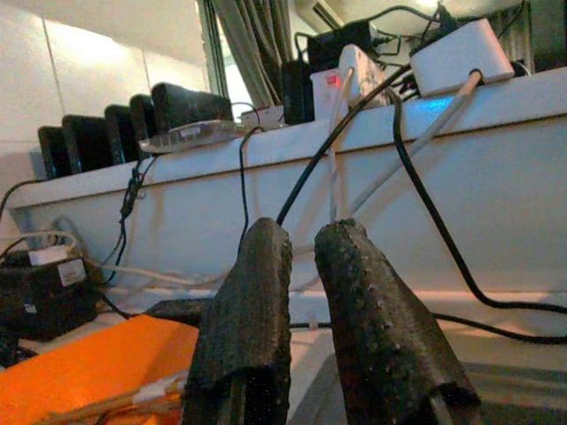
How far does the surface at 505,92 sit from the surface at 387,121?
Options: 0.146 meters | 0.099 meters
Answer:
0.099 meters
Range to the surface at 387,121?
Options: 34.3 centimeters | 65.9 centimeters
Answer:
34.3 centimeters
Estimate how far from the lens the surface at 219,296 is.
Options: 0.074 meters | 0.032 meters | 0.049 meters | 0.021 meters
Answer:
0.074 meters
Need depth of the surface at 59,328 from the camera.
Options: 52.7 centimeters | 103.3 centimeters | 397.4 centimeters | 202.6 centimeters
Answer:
52.7 centimeters
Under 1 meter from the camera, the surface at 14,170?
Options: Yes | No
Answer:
Yes
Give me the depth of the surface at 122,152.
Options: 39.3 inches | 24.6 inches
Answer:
24.6 inches
